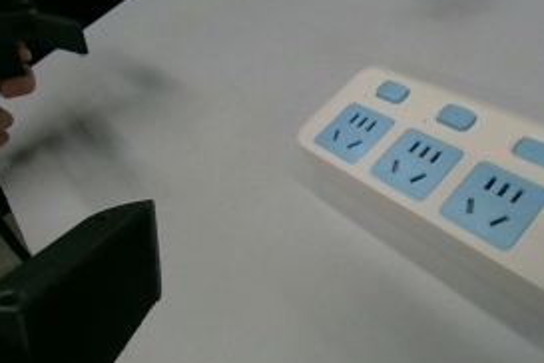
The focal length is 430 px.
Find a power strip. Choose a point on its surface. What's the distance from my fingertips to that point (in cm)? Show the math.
Where the fingertips would meet: pixel (356, 206), depth: about 11.2 cm
Power strip: pixel (489, 182), depth: about 18.9 cm
Ahead = object depth - fingertip depth = 18.9 - 11.2 = 7.7 cm
Right of the fingertips: about 6.4 cm
Down from the fingertips: about -0.6 cm
Distance = sqrt(ahead^2 + right^2 + down^2) = sqrt(7.7^2 + 6.4^2 + (-0.6)^2) = 10.0 cm
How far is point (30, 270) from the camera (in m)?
0.07
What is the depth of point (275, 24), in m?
0.39
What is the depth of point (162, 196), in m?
0.30
